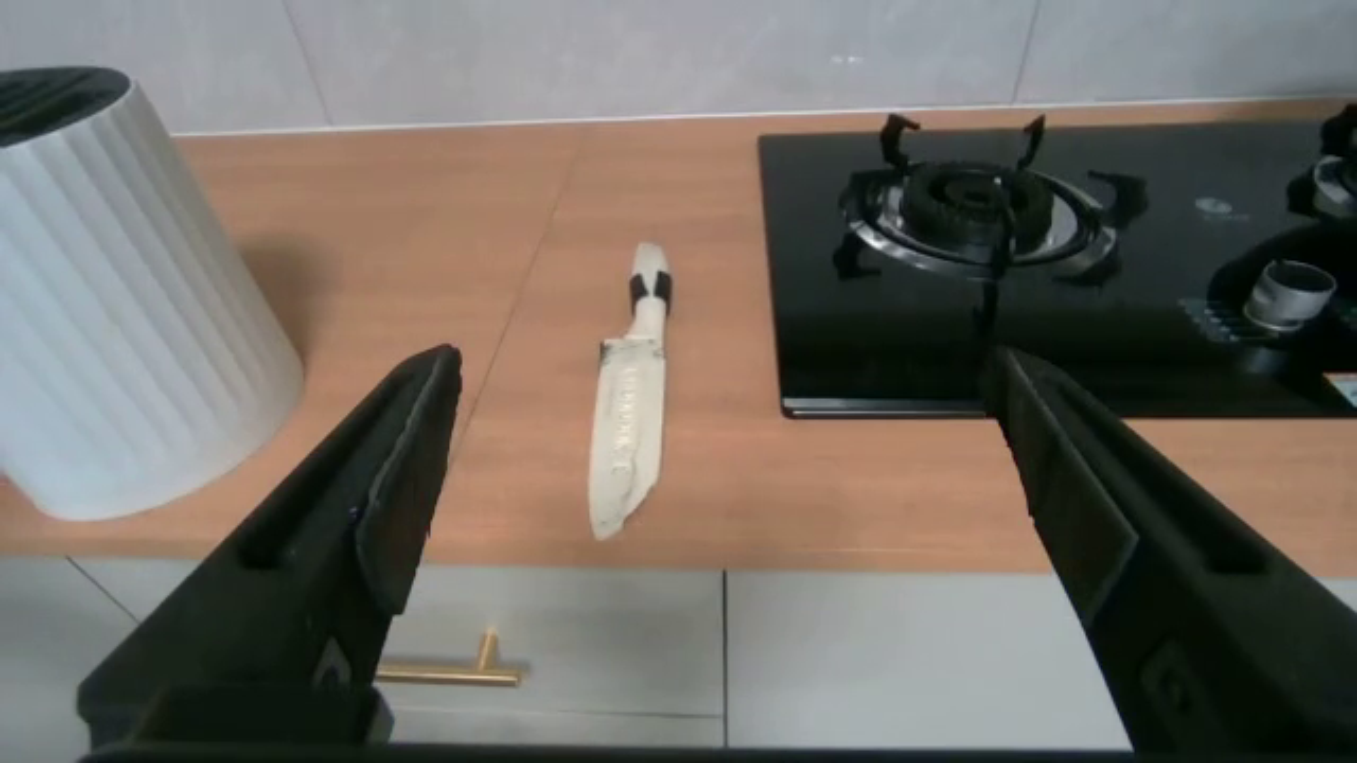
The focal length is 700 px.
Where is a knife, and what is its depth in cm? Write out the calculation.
Location: (632, 403)
Endpoints: (596, 388), (664, 394)
Apparent size = √((664 - 596)² + (394 - 388)²) = 68 px
Physical size ≈ 4.3 cm
Depth = focal length × physical size / apparent size = 700 × 4.3 / 68 = 44.3 cm
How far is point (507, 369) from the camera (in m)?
0.461
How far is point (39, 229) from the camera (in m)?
0.300
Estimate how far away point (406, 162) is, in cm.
72.7
